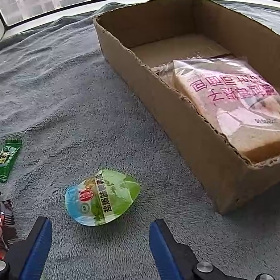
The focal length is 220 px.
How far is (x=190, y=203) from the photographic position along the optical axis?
0.154 m

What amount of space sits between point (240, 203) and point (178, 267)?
0.081 metres

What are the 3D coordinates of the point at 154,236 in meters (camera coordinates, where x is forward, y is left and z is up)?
(0.105, -0.009, -0.048)

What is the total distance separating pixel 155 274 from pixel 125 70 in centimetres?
18.1

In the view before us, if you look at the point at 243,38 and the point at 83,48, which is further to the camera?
the point at 83,48

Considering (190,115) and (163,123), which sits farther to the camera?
(163,123)

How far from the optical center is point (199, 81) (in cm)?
16.4

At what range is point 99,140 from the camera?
0.648ft

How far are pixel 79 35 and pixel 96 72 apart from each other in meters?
0.150

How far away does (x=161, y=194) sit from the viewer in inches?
6.32

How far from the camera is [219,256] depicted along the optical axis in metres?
0.128

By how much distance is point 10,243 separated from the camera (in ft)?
0.432

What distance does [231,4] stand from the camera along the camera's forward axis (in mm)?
434

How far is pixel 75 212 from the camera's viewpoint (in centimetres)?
13.8

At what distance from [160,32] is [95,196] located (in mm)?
256

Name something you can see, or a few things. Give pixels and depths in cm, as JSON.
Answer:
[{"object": "cardboard box", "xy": [170, 96], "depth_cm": 14.4}, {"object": "green candy stick", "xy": [4, 160], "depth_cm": 18.6}, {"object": "green-and-blue round snack pack", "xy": [102, 196], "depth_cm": 14.2}, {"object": "wrapped bread pack", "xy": [238, 101], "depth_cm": 14.7}]

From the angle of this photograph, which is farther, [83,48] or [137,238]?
[83,48]

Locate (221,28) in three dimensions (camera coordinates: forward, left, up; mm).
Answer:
(273, -119, 157)
